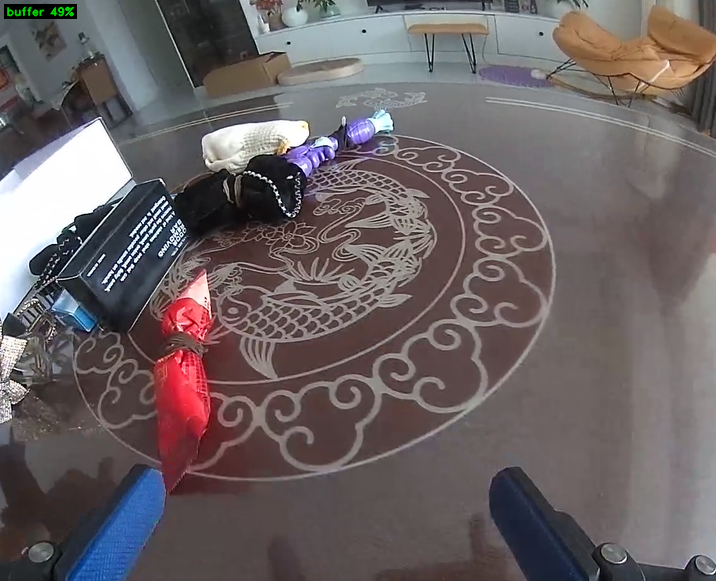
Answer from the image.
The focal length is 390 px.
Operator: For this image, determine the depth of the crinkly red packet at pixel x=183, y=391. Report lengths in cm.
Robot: About 15.7 centimeters.
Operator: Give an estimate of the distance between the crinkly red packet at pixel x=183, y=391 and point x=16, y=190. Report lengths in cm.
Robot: About 35.3 centimeters.
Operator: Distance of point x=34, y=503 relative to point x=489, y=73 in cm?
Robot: About 263.5 centimeters.
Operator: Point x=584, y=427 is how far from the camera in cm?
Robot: About 13.9 centimeters.
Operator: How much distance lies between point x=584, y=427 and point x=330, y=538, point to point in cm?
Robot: About 11.6 centimeters.
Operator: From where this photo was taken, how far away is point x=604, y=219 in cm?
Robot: About 22.9 centimeters.
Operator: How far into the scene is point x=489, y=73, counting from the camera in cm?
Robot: About 205.1 centimeters.
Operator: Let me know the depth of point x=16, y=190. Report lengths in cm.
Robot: About 28.6 centimeters.
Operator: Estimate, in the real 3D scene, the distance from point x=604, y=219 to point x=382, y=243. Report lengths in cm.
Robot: About 15.8 centimeters.
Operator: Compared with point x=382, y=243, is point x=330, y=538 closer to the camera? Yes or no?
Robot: Yes.
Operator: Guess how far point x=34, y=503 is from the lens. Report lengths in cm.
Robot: About 14.5 centimeters.
